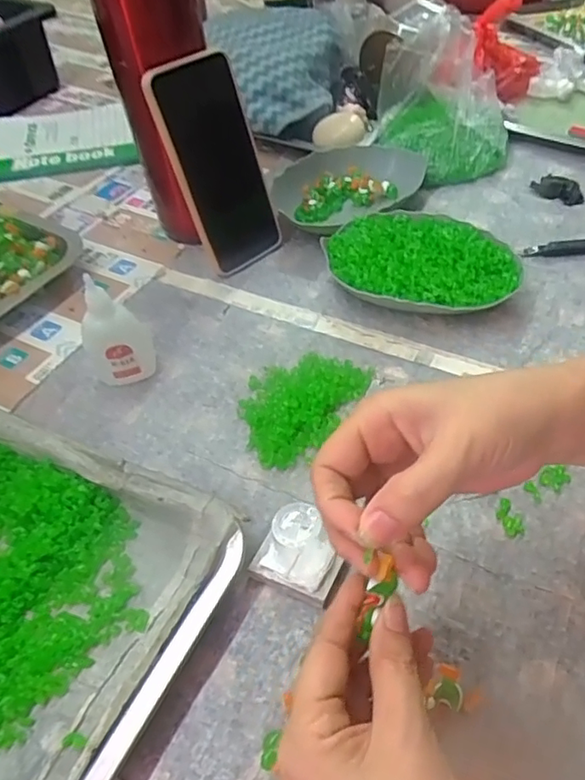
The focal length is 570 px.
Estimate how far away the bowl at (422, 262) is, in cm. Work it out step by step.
Edge pixels: (323, 252), (522, 271)
Real size ≈ 17.3 cm
Apparent size = √((522 − 323)² + (271 − 252)²) = 200 px
Depth = focal length × real size / apparent size = 570 × 17.3 / 200 = 49.3 cm
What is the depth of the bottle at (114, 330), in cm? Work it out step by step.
Edge pixels: (85, 273), (137, 382)
Real size ≈ 8.8 cm
Apparent size = √((137 − 85)² + (382 − 273)²) = 121 px
Depth = focal length × real size / apparent size = 570 × 8.8 / 121 = 41.5 cm
